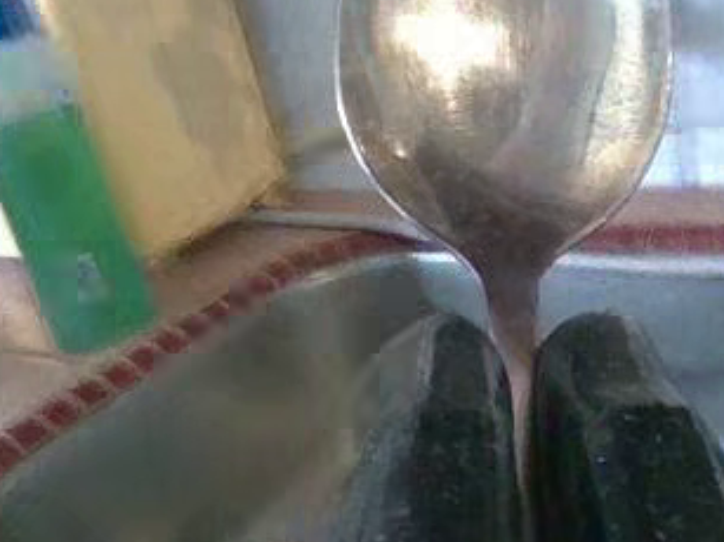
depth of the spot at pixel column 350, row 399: 0.627 metres
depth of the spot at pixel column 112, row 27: 0.594 metres
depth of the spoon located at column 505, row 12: 0.114 metres
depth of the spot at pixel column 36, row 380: 0.529 metres
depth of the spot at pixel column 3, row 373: 0.553 metres
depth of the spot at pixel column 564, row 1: 0.115 metres
